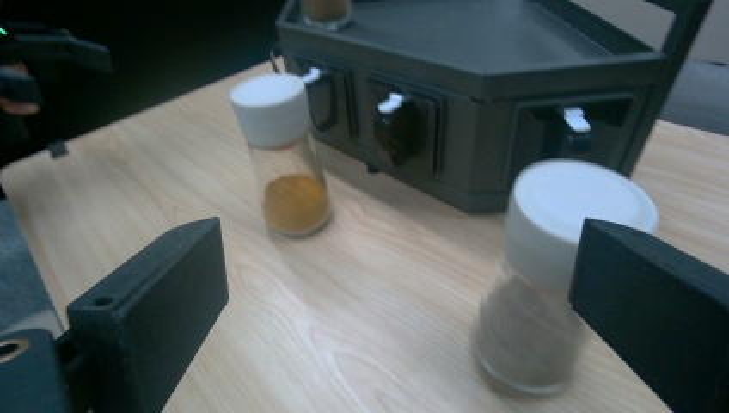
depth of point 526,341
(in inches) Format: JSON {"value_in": 8.0}
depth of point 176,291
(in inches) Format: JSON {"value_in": 2.8}
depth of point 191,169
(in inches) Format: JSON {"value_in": 18.5}
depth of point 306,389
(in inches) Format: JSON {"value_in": 9.8}
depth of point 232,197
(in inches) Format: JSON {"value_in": 16.4}
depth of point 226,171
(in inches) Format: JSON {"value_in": 18.1}
